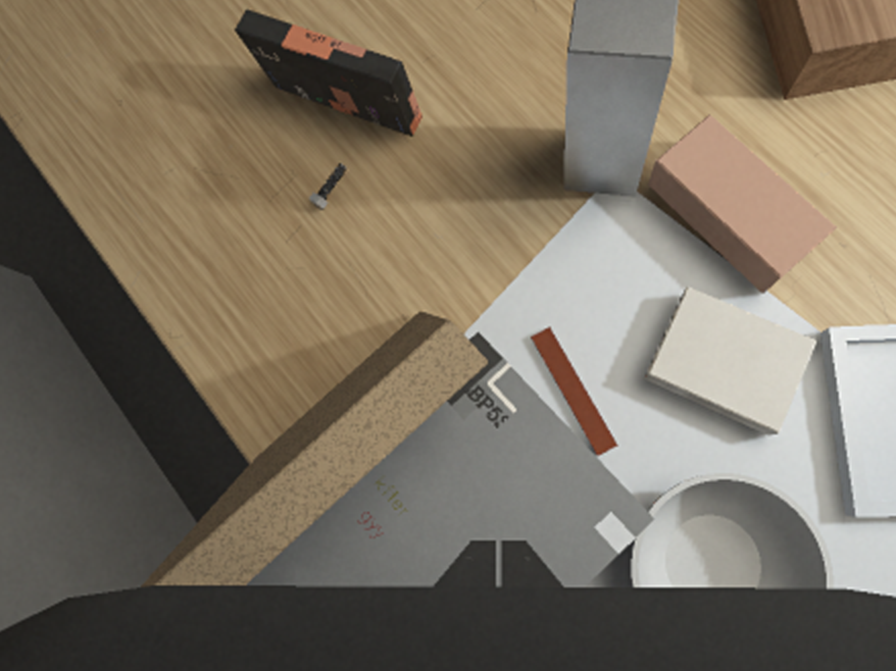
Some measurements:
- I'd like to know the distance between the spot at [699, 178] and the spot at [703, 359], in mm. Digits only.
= 88
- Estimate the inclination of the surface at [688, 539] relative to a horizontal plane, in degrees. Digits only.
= 0
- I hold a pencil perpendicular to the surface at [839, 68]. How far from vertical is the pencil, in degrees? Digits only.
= 90
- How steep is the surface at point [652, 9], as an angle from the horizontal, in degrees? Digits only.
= 0
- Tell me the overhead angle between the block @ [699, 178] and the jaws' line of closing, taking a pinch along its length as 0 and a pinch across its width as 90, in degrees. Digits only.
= 49
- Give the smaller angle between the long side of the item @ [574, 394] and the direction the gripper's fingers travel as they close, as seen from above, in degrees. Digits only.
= 62
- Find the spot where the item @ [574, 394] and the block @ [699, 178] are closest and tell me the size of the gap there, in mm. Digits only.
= 91
